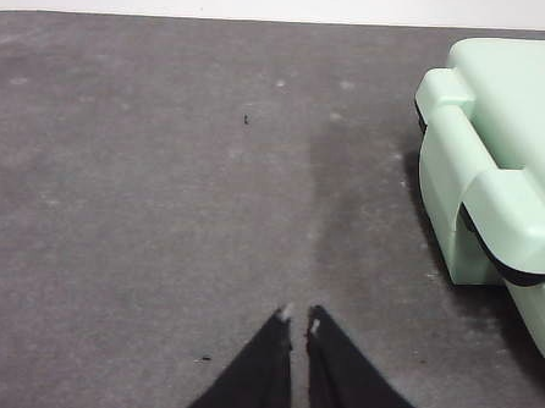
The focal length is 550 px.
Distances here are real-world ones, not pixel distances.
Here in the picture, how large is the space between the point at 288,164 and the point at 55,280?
0.177 metres

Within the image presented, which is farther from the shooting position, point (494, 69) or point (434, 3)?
point (434, 3)

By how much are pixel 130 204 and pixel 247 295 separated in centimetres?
11.4

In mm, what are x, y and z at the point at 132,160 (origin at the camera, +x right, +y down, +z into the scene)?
(-101, -32, 409)

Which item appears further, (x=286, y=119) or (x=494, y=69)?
(x=286, y=119)

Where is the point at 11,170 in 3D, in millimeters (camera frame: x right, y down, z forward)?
(-180, -23, 396)

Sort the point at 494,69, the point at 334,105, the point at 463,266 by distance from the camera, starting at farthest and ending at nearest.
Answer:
the point at 334,105, the point at 494,69, the point at 463,266

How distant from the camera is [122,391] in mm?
249

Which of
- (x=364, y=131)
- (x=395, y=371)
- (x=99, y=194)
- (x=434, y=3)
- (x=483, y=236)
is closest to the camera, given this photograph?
(x=483, y=236)

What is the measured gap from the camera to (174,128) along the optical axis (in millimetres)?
450

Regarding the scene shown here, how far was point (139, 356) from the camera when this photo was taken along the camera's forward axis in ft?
0.870

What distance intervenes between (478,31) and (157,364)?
1.953ft

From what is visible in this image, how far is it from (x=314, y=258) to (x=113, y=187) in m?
0.150

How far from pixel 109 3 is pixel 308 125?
36.7cm

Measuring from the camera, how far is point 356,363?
9.3cm

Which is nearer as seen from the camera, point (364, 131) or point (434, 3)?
point (364, 131)

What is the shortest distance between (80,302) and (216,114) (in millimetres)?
228

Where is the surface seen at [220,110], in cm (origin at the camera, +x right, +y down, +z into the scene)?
(-4.5, -8.1, 47.9)

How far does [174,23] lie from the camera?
26.62 inches

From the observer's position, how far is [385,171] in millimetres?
399

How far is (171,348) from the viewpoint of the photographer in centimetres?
26.8

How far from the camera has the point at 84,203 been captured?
0.364 m

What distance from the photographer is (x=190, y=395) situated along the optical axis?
0.247 m
